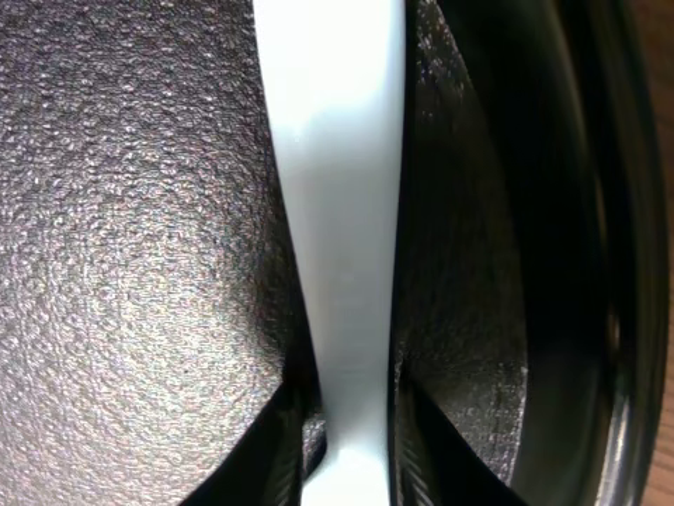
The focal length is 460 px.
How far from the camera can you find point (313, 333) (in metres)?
0.092

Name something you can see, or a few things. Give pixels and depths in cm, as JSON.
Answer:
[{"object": "white plastic spoon", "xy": [332, 211], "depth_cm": 8.5}]

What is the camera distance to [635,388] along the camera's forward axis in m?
0.096

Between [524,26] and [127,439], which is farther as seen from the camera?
[127,439]

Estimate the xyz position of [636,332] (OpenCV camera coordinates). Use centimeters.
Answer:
(6.3, 1.7, 9.3)

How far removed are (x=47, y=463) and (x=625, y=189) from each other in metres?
0.135

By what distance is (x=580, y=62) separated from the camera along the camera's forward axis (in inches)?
3.04

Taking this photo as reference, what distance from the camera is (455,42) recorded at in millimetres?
76

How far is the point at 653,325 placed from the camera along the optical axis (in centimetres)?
9.4

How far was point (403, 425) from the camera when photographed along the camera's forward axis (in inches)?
3.38

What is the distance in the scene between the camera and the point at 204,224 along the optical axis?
0.086 metres

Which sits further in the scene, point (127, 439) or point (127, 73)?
point (127, 439)

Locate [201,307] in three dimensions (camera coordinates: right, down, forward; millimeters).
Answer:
(-26, 11, 90)

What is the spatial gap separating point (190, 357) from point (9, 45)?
0.205ft

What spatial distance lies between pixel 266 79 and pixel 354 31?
0.055ft

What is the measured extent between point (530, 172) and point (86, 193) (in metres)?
0.081

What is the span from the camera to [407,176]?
8.4cm
